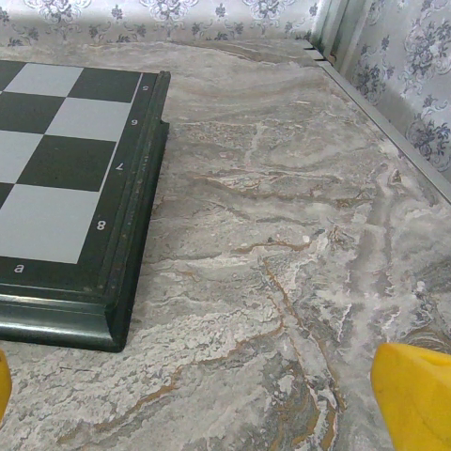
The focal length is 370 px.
Question: I need to point straight at the chessboard at (7, 160). How much left/right, how much up/down?
Answer: 90 millimetres to the left / 24 millimetres up

Question: If we only count the gripper's forward direction, how far is the chessboard at (7, 160) from the fingertips?
Answer: 109 millimetres

